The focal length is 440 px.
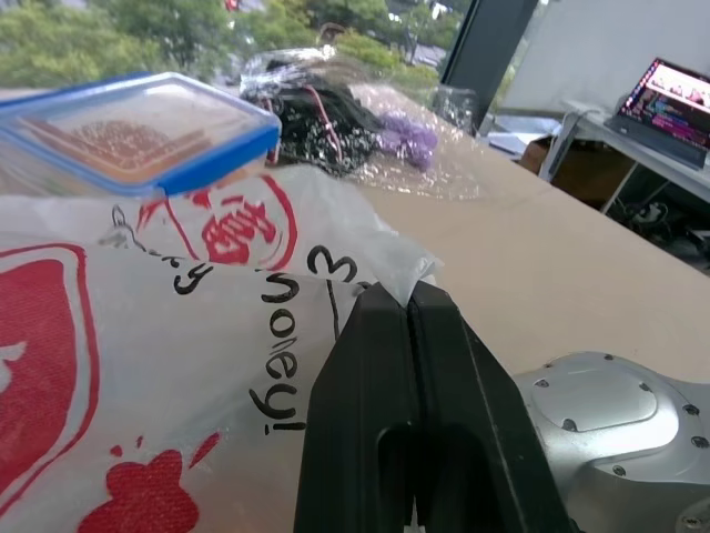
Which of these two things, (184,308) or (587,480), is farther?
(587,480)

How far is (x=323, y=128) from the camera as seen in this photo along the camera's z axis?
18.37 inches

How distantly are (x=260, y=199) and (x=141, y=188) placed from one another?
0.17 m

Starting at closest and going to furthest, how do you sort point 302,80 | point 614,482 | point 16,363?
point 16,363 < point 614,482 < point 302,80

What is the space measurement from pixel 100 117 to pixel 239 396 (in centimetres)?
30.9

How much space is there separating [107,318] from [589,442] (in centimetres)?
18.5

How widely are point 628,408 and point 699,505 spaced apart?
1.55 inches

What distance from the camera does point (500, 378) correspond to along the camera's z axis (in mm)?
67

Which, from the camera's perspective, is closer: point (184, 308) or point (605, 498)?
point (184, 308)

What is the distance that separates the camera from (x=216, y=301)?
10.8 cm

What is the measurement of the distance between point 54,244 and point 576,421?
202mm

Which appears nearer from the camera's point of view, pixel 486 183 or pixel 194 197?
pixel 194 197

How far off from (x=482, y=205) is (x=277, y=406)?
1.611 feet

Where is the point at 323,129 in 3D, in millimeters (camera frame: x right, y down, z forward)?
(-34, -149, 466)

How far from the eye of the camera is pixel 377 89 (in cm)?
59.2

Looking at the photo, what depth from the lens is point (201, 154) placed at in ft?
1.02

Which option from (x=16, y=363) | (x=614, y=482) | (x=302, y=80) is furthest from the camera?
(x=302, y=80)

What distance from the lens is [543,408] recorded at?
0.19 metres

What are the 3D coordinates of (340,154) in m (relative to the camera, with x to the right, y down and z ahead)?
(-0.016, -0.122, 0.469)

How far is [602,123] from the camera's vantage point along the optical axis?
1.30 meters

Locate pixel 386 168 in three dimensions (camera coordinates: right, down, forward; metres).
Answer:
(0.036, -0.116, 0.505)

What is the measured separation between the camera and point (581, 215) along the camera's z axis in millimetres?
614

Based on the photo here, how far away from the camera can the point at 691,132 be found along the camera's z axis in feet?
4.19
